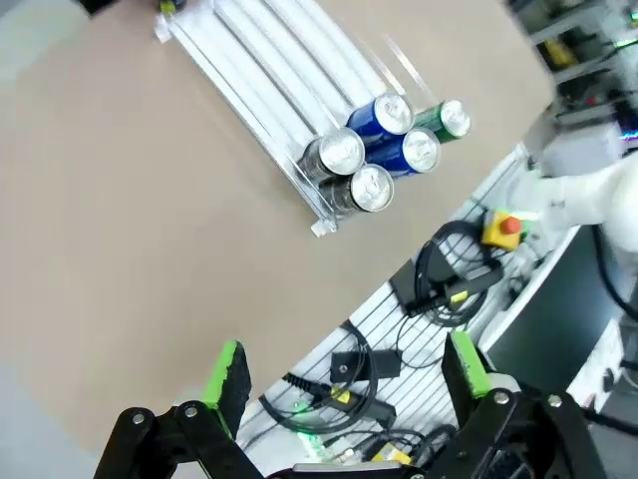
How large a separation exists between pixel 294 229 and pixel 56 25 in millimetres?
1534

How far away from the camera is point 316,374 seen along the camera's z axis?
0.668 meters

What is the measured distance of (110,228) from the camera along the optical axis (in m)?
0.413

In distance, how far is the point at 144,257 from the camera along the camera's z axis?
429 millimetres

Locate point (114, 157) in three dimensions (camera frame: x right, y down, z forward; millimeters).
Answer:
(-265, -113, 410)

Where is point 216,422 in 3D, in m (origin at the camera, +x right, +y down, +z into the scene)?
(-0.029, 0.052, 0.093)

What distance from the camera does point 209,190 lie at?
454 mm

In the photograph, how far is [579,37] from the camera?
1.790 m

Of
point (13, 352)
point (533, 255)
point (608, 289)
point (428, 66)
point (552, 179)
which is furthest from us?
point (533, 255)

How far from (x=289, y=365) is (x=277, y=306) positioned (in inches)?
3.51

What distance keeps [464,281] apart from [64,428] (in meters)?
0.781

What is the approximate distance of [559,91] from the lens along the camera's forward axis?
1774 millimetres

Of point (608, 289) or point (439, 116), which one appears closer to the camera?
point (439, 116)

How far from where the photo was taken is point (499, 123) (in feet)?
2.018

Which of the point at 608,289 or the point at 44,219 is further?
the point at 608,289

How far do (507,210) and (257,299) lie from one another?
2.105ft

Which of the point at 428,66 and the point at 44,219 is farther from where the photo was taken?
the point at 428,66

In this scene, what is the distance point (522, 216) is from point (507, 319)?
24.5cm

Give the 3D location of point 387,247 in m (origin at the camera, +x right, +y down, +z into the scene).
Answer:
(0.104, 0.006, 0.537)

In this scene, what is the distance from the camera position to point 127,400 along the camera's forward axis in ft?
1.394

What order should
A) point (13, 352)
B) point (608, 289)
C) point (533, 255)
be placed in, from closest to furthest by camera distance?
1. point (13, 352)
2. point (608, 289)
3. point (533, 255)

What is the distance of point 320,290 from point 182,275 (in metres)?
0.190

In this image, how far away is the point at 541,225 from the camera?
0.723 metres
